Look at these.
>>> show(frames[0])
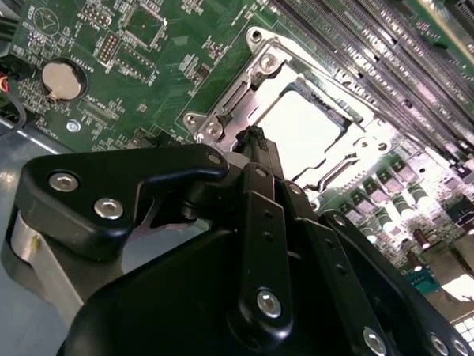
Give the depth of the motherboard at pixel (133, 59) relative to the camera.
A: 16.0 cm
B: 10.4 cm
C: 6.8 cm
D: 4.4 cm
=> A
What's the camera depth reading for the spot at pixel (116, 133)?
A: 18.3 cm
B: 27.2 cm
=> A
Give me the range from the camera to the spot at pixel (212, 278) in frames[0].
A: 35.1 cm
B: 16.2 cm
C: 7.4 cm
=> C
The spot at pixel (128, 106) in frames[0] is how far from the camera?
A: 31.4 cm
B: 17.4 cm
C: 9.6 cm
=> B
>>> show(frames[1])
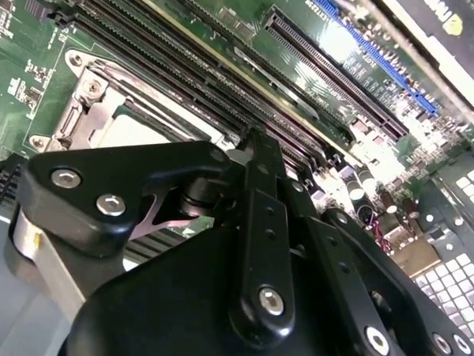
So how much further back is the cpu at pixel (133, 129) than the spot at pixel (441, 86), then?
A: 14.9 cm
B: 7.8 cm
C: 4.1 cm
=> B
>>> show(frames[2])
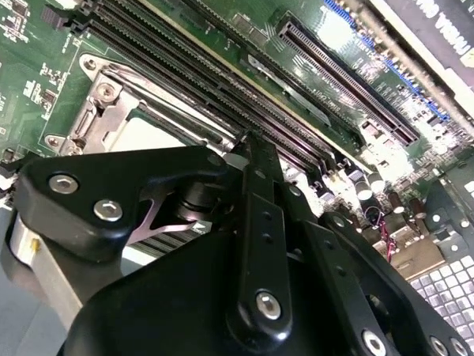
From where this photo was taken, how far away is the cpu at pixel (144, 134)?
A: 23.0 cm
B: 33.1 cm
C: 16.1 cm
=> C
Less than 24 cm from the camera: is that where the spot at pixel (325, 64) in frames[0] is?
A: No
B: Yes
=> B
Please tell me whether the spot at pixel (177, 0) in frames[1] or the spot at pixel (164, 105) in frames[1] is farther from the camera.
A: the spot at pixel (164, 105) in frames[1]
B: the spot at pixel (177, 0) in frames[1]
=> A
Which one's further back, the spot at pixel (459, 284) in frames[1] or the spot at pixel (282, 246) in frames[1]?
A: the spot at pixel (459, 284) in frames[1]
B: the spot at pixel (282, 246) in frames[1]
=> A
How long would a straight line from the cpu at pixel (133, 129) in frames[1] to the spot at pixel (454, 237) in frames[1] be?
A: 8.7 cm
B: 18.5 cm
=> B
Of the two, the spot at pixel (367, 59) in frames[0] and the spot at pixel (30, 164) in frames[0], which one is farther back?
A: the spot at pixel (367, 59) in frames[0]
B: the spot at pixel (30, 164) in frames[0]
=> A
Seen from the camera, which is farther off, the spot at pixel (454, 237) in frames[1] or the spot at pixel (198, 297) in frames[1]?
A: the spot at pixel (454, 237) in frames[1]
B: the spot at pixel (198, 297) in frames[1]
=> A
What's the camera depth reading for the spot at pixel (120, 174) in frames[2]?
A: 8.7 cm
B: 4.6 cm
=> A
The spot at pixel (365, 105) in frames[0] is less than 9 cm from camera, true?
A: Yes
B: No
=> B
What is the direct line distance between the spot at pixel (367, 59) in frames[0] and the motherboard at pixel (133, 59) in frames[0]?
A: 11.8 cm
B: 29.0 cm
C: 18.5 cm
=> A
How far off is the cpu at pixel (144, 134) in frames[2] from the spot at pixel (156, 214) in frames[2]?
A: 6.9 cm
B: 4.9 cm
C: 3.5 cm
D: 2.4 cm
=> A
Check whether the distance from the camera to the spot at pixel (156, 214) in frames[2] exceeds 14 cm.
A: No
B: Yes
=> A
